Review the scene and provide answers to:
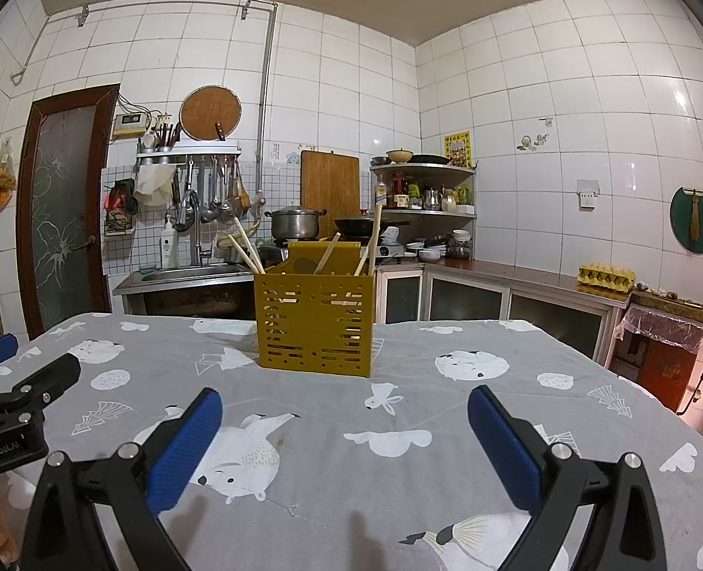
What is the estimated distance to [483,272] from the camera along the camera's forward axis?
4.508ft

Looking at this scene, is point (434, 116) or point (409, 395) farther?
point (434, 116)

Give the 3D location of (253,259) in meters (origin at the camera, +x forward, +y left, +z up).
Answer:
(0.369, 0.125, 0.034)

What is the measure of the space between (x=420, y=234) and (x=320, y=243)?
6.389 ft

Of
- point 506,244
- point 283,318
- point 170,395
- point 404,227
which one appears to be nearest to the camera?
point 170,395

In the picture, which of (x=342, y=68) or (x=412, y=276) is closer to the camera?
(x=412, y=276)

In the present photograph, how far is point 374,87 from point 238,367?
2341 millimetres

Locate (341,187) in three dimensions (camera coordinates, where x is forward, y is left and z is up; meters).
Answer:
(1.939, 0.067, 0.660)

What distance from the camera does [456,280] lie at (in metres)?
1.484

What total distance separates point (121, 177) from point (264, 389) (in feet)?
5.286

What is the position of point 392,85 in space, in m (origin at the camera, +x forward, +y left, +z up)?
(2.065, -0.344, 1.650)

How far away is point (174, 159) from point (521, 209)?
81.33 inches

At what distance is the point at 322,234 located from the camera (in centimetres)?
189.7

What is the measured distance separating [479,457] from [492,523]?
2.92 inches

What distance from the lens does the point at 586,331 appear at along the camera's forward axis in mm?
932

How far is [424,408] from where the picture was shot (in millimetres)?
296

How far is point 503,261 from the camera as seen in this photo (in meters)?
1.822

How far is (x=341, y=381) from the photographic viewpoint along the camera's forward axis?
1.169 feet

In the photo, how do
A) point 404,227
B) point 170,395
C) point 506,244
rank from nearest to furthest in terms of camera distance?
point 170,395, point 506,244, point 404,227

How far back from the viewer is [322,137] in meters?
1.830

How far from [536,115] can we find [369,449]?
207.3 cm

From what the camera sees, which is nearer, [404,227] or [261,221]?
[261,221]

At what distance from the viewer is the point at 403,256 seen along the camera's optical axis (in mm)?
1791
